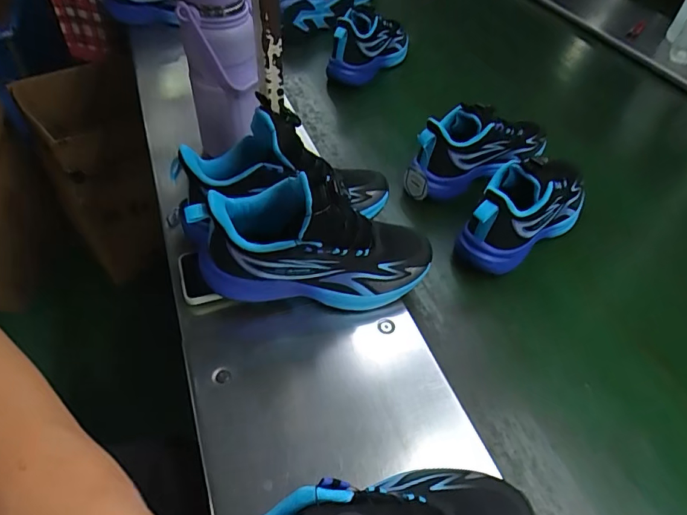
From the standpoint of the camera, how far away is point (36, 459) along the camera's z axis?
21.1cm

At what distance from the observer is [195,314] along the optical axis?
0.521 m

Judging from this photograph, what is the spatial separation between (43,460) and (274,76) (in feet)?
1.334

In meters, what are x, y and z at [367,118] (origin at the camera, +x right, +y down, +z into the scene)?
(0.045, -0.260, 0.870)

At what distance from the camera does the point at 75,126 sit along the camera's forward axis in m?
1.078

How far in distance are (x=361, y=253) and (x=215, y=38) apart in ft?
1.047

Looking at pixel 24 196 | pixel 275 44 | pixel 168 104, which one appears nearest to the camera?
pixel 275 44

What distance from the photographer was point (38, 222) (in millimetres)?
1279

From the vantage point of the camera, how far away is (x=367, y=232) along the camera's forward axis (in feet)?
1.599

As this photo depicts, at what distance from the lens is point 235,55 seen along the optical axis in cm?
57.0

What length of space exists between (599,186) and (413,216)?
82.1 cm

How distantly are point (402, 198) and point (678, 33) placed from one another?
0.804 metres

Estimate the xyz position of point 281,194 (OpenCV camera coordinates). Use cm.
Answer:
(-6.0, -6.1, 45.2)

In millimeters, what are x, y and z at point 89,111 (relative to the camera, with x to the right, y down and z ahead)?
(-581, -335, 1067)

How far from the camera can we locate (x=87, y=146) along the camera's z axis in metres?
1.040

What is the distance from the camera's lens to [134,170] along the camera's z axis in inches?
43.64

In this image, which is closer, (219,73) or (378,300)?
(378,300)

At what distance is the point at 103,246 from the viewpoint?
1308 millimetres

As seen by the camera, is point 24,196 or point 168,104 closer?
point 168,104

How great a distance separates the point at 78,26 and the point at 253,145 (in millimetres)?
1032

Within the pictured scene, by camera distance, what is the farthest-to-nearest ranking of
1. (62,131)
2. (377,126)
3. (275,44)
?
(62,131)
(377,126)
(275,44)

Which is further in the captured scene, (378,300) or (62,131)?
(62,131)

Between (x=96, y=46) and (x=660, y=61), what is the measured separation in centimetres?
139.9
